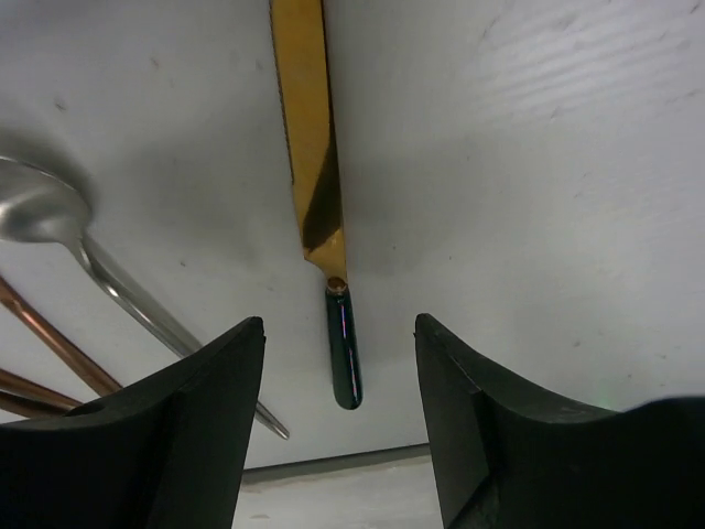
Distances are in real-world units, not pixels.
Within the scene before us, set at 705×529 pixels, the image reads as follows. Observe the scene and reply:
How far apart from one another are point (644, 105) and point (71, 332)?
235mm

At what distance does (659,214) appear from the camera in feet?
0.478

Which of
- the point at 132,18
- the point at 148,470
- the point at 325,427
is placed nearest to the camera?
the point at 148,470

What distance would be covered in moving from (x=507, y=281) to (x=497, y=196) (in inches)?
1.62

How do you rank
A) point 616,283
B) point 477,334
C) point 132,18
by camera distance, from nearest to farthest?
1. point 132,18
2. point 616,283
3. point 477,334

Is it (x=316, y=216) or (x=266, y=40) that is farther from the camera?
(x=316, y=216)

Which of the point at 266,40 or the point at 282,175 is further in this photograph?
the point at 282,175

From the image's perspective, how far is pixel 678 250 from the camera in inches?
6.16

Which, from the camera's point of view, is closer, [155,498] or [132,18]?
[155,498]

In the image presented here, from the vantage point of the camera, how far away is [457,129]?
0.415ft

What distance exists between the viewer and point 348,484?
1.004 feet

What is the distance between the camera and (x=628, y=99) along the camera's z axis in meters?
0.119

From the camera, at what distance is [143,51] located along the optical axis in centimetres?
11.2

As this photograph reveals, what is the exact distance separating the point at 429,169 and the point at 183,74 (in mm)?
75

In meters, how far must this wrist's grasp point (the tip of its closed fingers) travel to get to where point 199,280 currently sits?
0.062

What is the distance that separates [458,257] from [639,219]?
0.062m

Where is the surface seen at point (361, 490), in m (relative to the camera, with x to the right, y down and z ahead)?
(0.005, 0.162, 0.314)

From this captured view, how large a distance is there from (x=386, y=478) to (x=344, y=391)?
4.90 inches

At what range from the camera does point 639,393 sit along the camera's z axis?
223mm

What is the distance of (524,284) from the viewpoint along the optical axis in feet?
0.558

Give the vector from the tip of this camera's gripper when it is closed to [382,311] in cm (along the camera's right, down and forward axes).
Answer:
(1.7, -0.1, 3.3)

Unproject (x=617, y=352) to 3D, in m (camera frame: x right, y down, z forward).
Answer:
(0.121, 0.039, 0.199)

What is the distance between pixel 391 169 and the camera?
0.446 ft

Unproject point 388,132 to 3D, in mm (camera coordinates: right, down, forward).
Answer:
(10, -39, 127)

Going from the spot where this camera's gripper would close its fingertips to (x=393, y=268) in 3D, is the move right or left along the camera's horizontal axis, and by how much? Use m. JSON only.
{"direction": "right", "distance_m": 0.020}

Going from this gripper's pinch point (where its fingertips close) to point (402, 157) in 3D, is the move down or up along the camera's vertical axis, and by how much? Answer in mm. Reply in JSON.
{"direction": "up", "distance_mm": 53}

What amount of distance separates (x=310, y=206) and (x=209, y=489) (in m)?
0.084
